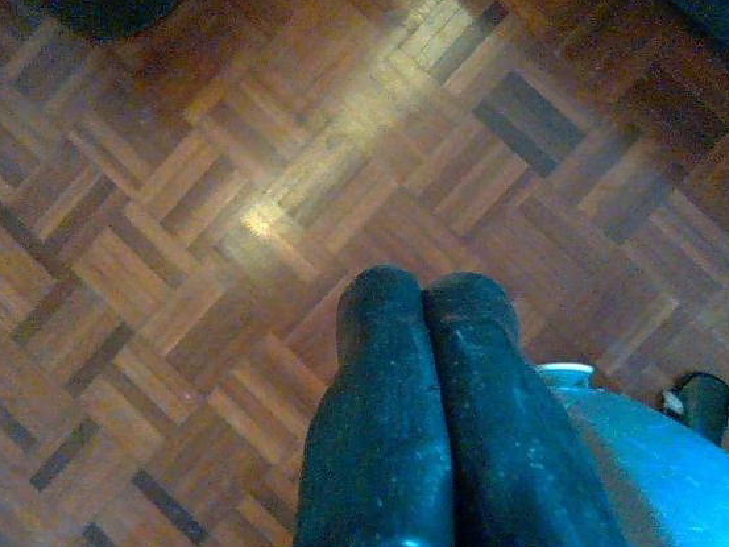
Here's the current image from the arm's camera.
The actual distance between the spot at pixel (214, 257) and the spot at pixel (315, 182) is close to 16.1 centimeters.
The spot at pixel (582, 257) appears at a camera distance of 63.0 centimeters.
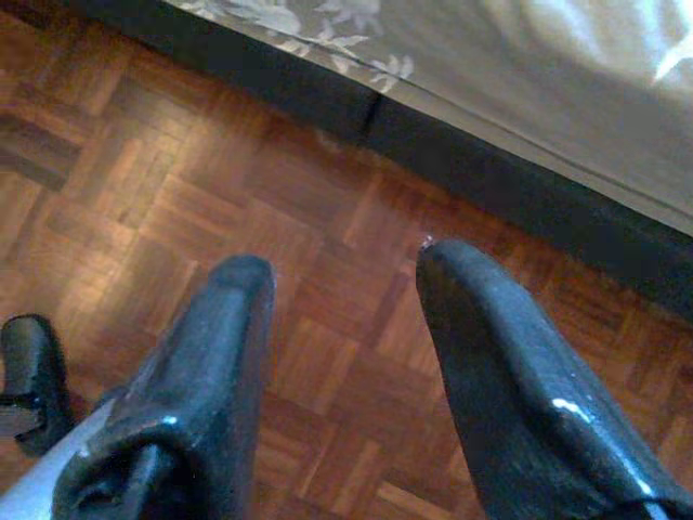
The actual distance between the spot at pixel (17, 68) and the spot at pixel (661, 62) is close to 78.5 centimeters.
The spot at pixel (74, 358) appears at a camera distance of 63.7 centimeters.
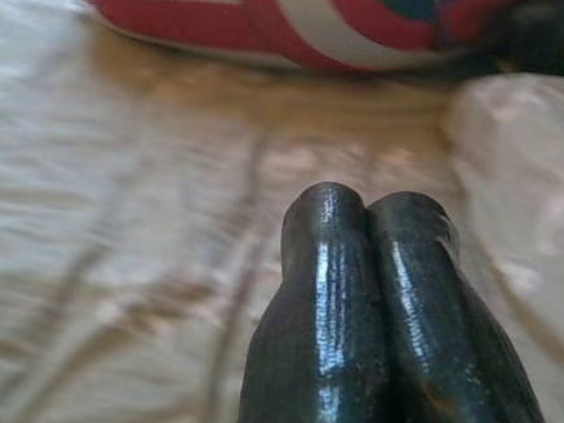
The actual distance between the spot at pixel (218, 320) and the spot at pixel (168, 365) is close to 5.1 centimeters.
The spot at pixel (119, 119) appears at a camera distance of 61.3 centimeters.
